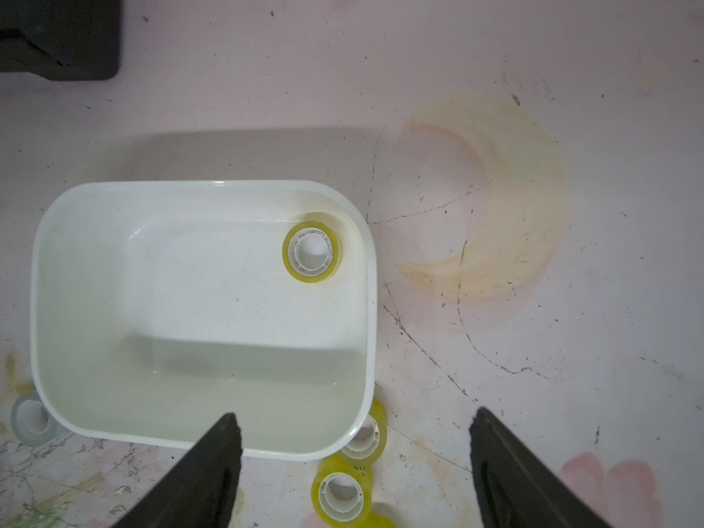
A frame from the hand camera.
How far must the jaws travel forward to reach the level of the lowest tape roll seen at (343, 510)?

Along the gripper's pointing direction, the lowest tape roll seen at (343, 510) lies ahead of the fingertips by 6.5 cm.

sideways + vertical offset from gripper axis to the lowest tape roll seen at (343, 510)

In the gripper frame, pointing the fingers straight at the lowest tape roll seen at (343, 510) calls for a shift of 0.8 cm to the left and 18.5 cm down.

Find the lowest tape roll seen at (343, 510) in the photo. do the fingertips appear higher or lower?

In the photo, the fingertips appear higher than the lowest tape roll seen at (343, 510).

